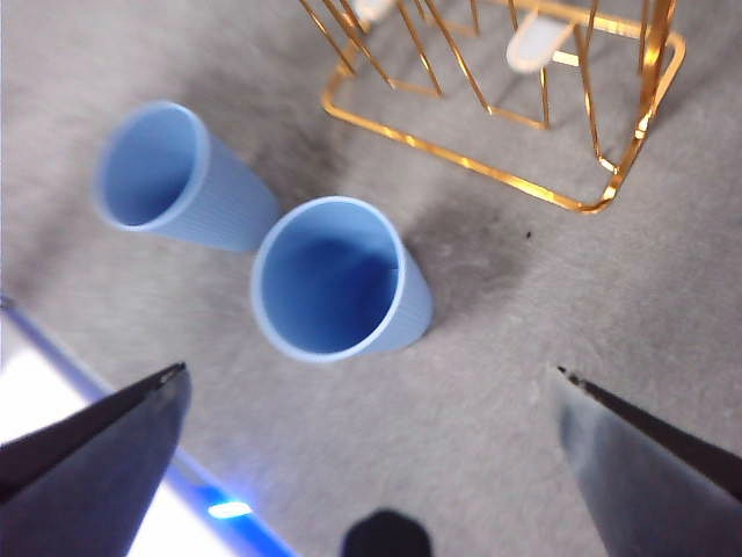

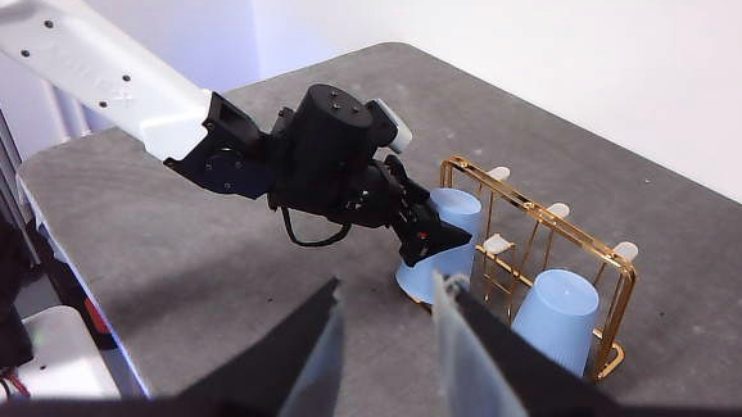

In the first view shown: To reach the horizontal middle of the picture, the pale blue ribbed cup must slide right.
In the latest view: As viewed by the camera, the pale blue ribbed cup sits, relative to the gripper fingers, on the right.
